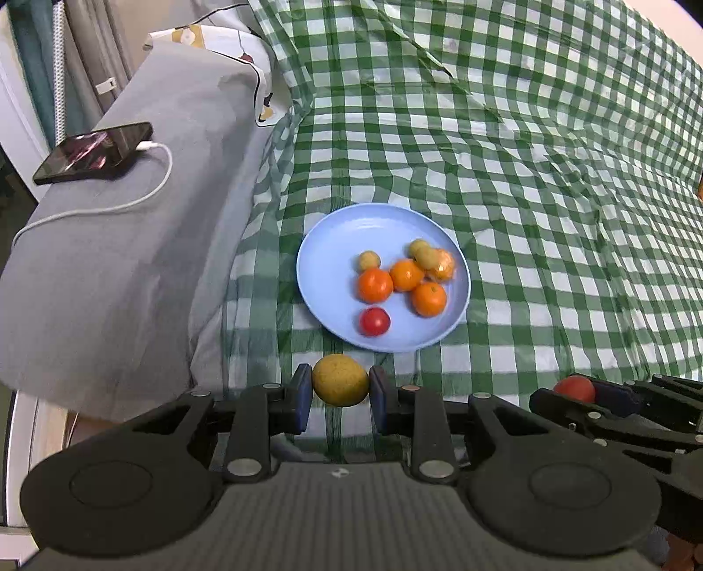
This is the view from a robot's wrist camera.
3D distance between the yellow fruit @ (341, 380) and the green-checked bed cover @ (527, 176): 54.7 centimeters
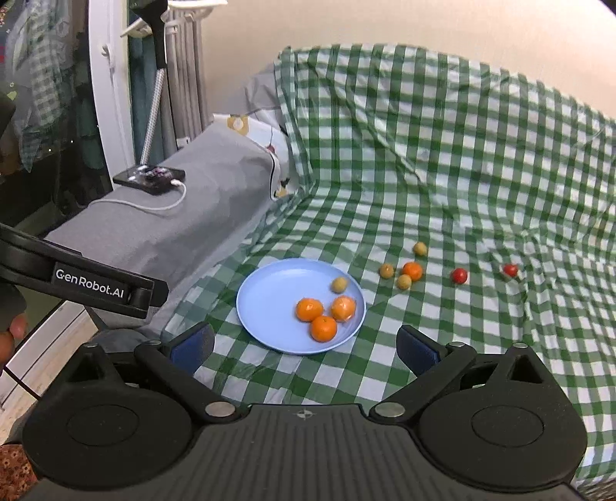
3D distance between the spot at (413, 66) and the checked cloth @ (424, 193): 34.1 centimeters
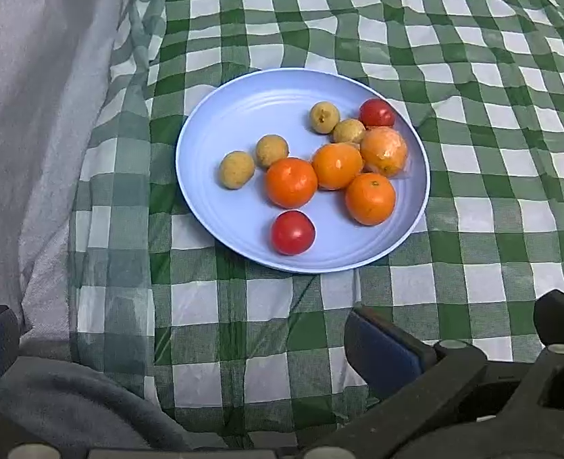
3D distance between the spot at (232, 55) and the spot at (270, 297): 22.2 centimeters
